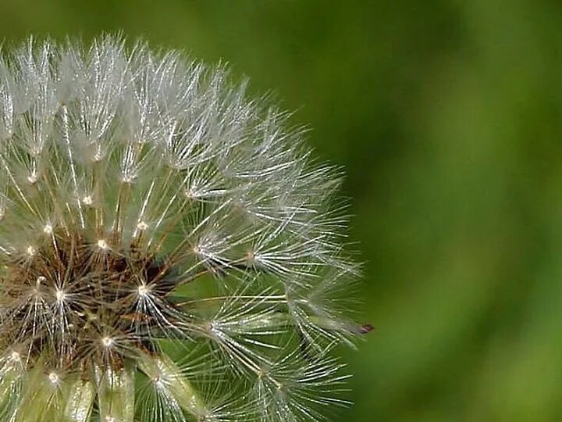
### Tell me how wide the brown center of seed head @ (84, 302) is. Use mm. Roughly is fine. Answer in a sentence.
My estimate is 14mm.

